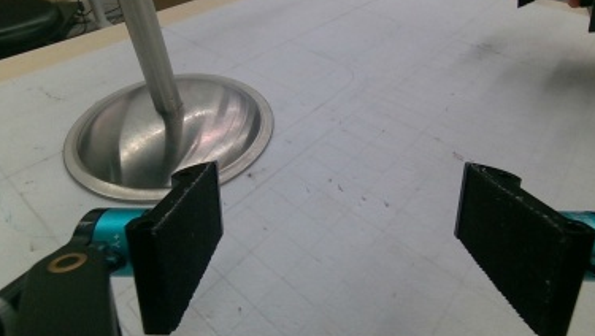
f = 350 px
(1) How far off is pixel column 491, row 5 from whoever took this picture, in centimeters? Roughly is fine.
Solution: 46 cm from the camera.
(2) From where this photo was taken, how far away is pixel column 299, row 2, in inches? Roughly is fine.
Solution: Somewhere near 18 in.
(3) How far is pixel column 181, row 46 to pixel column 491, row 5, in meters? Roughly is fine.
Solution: Close to 0.41 m.
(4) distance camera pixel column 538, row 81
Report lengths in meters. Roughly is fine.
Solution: Roughly 0.32 m.
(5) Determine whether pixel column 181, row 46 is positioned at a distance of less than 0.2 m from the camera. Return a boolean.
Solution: False
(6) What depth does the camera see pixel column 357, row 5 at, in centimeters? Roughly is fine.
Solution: 45 cm from the camera.
